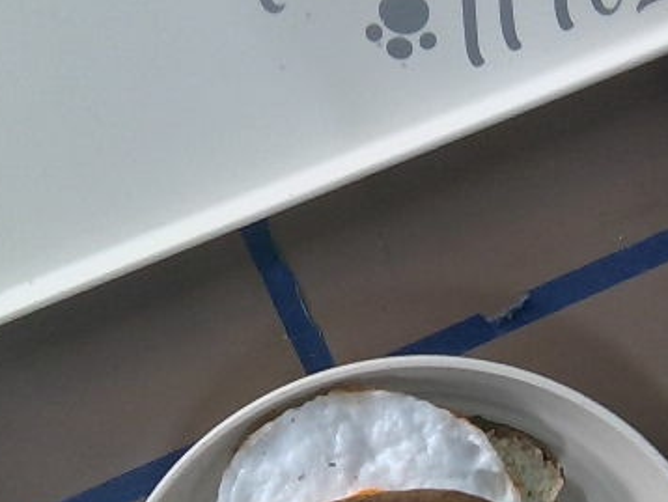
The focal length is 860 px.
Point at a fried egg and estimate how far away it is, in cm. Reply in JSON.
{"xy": [347, 443], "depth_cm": 25.6}
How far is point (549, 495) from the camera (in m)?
0.266
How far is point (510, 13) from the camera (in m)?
0.262
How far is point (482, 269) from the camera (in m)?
0.274
